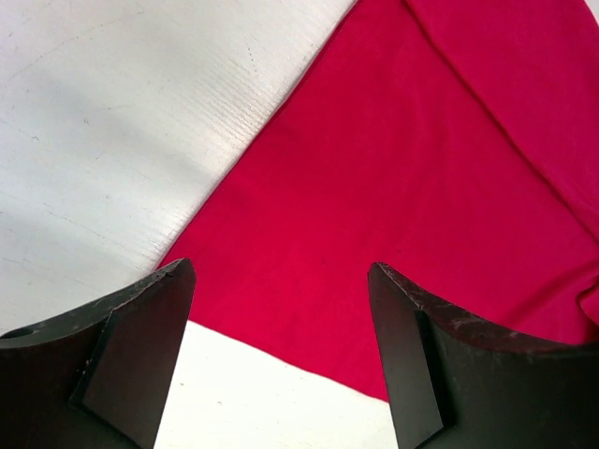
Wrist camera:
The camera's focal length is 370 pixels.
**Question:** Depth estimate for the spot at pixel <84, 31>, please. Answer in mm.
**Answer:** 181

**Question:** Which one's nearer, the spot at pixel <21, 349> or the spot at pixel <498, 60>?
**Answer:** spot at pixel <21, 349>

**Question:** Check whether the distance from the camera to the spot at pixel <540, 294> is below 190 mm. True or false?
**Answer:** False

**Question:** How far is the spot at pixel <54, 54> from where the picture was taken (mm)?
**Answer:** 180

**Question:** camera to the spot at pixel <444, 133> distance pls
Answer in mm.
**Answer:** 265

